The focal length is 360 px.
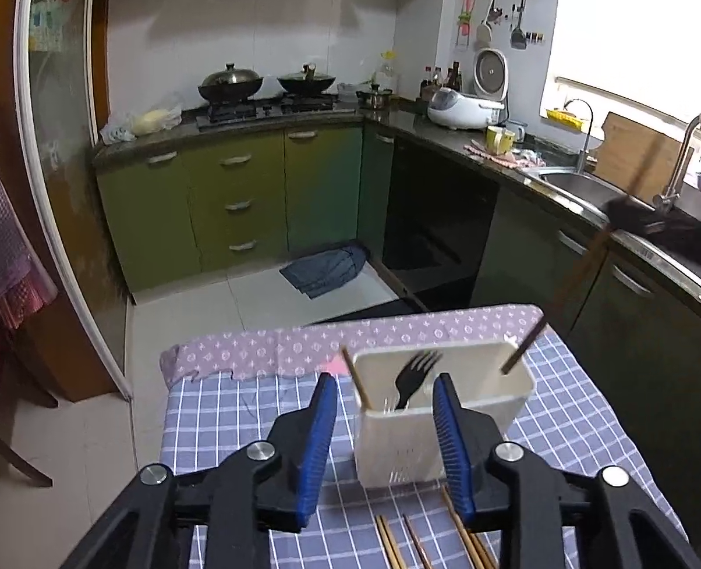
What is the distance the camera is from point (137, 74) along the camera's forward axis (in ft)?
4.736

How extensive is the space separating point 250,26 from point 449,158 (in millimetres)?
1426

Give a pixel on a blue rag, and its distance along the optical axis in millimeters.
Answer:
(329,271), 1935 millimeters

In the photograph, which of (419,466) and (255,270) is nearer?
(419,466)

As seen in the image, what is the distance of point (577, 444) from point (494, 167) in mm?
876

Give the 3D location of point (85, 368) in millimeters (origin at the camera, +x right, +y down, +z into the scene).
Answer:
(-1040, 310, 1084)

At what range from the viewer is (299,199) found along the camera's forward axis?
1764 millimetres

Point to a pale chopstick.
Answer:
(356, 381)

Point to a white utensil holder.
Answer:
(480, 399)

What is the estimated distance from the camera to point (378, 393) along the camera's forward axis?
30.5cm

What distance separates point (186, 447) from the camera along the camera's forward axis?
1.188 ft

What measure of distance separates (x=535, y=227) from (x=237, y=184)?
1.274 meters

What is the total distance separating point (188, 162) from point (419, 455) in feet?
4.981

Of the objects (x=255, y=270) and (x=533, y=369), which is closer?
(x=533, y=369)

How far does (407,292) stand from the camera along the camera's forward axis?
1714 mm

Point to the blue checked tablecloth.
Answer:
[236,440]

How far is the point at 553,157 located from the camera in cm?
120.4

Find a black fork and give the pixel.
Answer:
(413, 376)

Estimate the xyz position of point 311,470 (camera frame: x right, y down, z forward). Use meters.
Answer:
(-0.010, 0.045, 0.078)

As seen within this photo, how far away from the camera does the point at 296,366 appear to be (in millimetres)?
473

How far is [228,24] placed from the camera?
1.515 m
